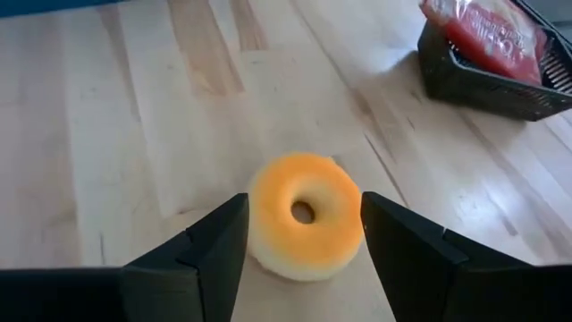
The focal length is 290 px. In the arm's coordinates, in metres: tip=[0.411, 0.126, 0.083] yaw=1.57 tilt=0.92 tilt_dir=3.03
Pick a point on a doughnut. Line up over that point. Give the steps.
Doughnut: pixel (305, 250)
Where the gripper would land: (286, 252)
Offset right in the image ~ 0.010 m
Offset up in the image ~ 0.002 m
Image right, in the arm's axes = (cos(yaw), sin(yaw)) = (cos(1.57), sin(1.57)) = (0.001, 1.000)
Image up, in the arm's axes = (-sin(yaw), cos(yaw)) = (-1.000, 0.001)
Move = offset right * image right + offset up * image up = 0.010 * (0.001, 1.000) + 0.002 * (-1.000, 0.001) = (-0.002, 0.010) m
New position = tip + move = (0.411, 0.126) + (-0.002, 0.010) = (0.409, 0.136) m
Distance to move = sqrt((-0.002)**2 + 0.010**2) = 0.010 m
Lined up to begin with (within 0.02 m)? 0.010 < 0.02, so yes
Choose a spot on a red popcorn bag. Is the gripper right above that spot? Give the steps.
Red popcorn bag: pixel (499, 39)
Where the gripper would land: (286, 252)
Offset right in the image ~ 0.200 m
Offset up in the image ~ 0.199 m
Image right, in the arm's axes = (cos(yaw), sin(yaw)) = (cos(1.57), sin(1.57)) = (0.001, 1.000)
Image up, in the arm's axes = (-sin(yaw), cos(yaw)) = (-1.000, 0.001)
Move = offset right * image right + offset up * image up = 0.200 * (0.001, 1.000) + 0.199 * (-1.000, 0.001) = (-0.199, 0.200) m
New position = tip + move = (0.411, 0.126) + (-0.199, 0.200) = (0.212, 0.326) m
Distance to move = sqrt((-0.199)**2 + 0.200**2) = 0.282 m
Lined up (within 0.02 m)? 0.282 >= 0.02, so no
